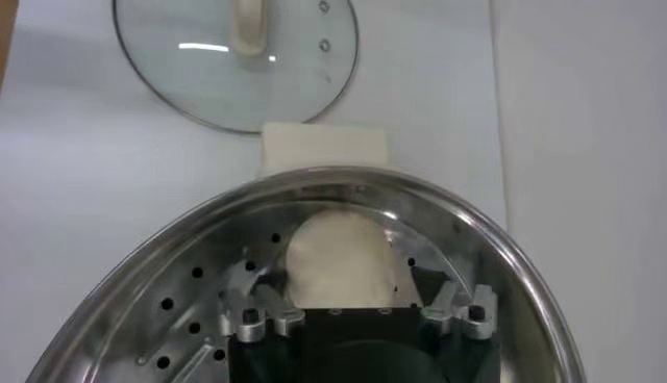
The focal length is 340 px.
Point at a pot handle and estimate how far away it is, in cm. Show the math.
Location: (321, 149)
Endpoints: (262, 149), (386, 140)
Size in pixels = √((386 − 262)² + (149 − 140)²) = 124 px
Physical size ≈ 7.9 cm
Distance from the camera = focal length × physical size ÷ size in pixels = 340 × 7.9 ÷ 124 = 21.7 cm
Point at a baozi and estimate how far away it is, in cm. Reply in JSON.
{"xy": [339, 260], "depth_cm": 22.8}
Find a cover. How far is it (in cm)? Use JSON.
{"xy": [235, 52], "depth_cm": 40.6}
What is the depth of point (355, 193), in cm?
23.4
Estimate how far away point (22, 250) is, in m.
0.32
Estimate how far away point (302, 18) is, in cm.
44.1
